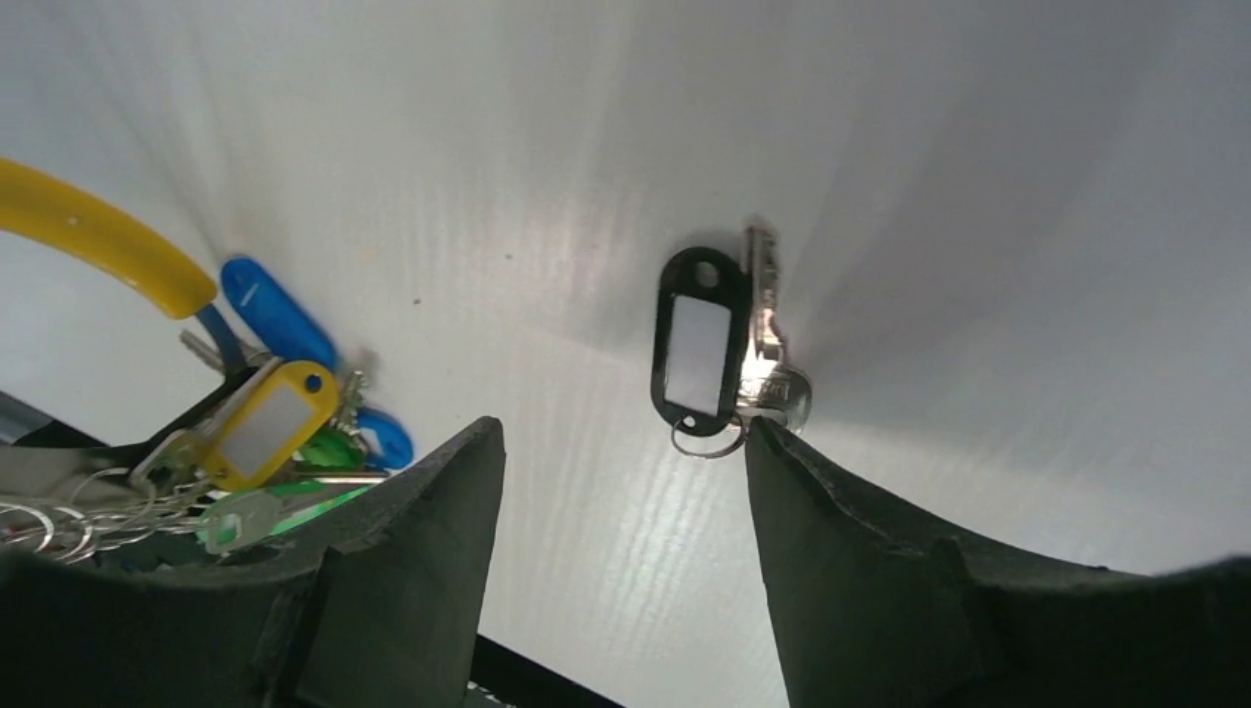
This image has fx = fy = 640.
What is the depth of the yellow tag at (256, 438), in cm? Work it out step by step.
Actual span ≈ 4.7 cm
Endpoints: (214, 481), (326, 369)
Apparent span = sqrt((326 - 214)^2 + (481 - 369)^2) = 158 px
Distance = focal length * actual span / apparent span = 640 * 4.7 / 158 = 19.0 cm
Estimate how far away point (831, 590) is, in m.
0.088
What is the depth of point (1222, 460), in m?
0.120
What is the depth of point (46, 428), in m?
0.328
